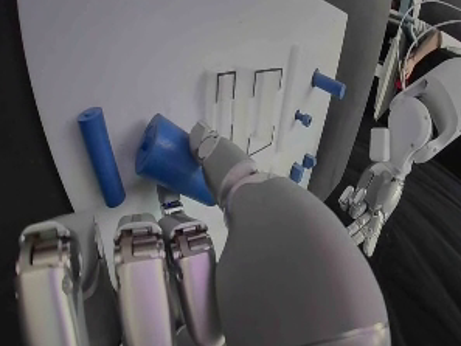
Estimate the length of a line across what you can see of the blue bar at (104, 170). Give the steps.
Real size ~ 5.1 cm
Opposite edges: (88, 110), (115, 206)
Size in pixels = sqrt((115 - 88)**2 + (206 - 110)**2) = 100 px
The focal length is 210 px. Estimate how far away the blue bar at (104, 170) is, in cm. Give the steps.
Distance = focal length * real size / size in pixels = 210 * 5.1 / 100 = 10.7 cm
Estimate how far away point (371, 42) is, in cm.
43.4
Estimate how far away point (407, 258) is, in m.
0.872
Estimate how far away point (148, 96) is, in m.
0.126
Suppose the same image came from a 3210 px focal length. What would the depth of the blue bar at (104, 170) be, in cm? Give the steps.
Distance = focal length * real size / size in pixels = 3210 * 5.1 / 100 = 163.7 cm
